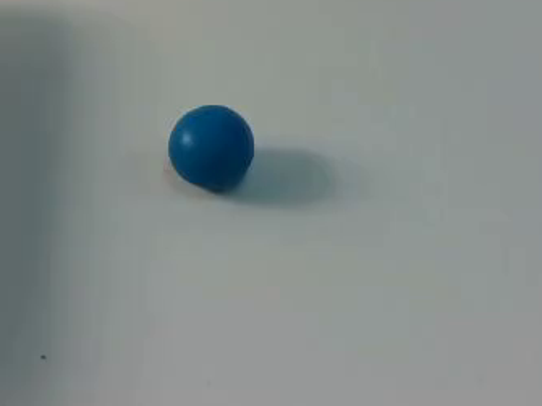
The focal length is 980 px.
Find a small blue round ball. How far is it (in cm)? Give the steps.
Location: (209, 148)
Edge pixels: (192, 184), (230, 109)
Apparent span = sqrt((230 - 192)^2 + (184 - 109)^2) = 84 px
True span: about 4.3 cm
Depth = focal length * true span / apparent span = 980 * 4.3 / 84 = 50.2 cm
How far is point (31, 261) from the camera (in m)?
0.486
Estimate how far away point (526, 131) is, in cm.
55.2
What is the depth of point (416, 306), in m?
0.473
